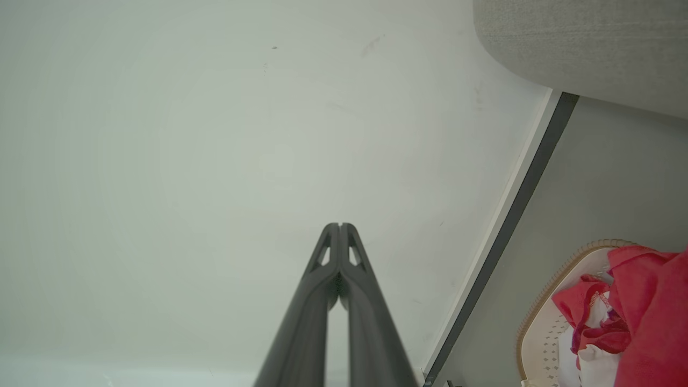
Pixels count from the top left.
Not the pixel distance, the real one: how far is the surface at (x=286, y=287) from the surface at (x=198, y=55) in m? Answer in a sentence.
The actual distance between the surface at (x=286, y=287) and the surface at (x=198, y=55) is close to 0.563 meters.

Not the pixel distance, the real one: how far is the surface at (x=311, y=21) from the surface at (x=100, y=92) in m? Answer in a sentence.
The actual distance between the surface at (x=311, y=21) and the surface at (x=100, y=92) is close to 0.401 meters.

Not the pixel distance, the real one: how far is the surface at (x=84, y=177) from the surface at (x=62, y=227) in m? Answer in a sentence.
The actual distance between the surface at (x=84, y=177) and the surface at (x=62, y=227) is close to 0.172 meters.

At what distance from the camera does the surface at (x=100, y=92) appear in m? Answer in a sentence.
Relative to the camera, the surface at (x=100, y=92) sits at a depth of 0.455 meters.

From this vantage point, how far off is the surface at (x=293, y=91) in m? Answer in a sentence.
The range from the camera to the surface at (x=293, y=91) is 0.475 meters.

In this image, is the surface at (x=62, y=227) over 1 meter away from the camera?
no

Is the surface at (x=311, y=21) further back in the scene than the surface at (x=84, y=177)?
no

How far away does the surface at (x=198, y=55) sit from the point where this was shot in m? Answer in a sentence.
Looking through the camera, the surface at (x=198, y=55) is about 0.437 meters away.

